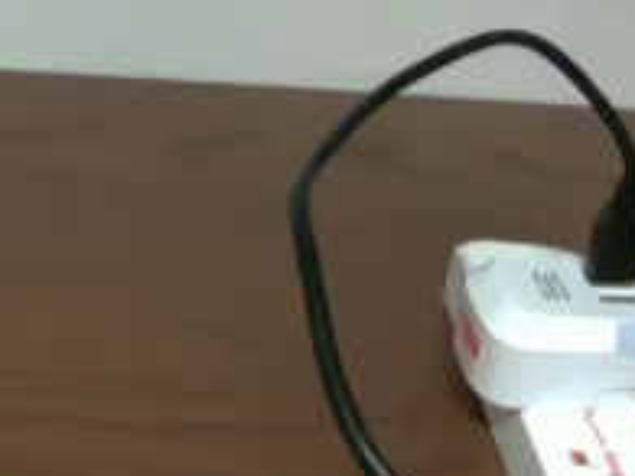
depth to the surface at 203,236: 18.4 in
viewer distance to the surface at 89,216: 18.5 in
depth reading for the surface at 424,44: 24.6 in
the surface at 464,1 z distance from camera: 24.2 in
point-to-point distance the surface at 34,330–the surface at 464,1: 13.3 in
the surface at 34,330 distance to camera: 15.5 in
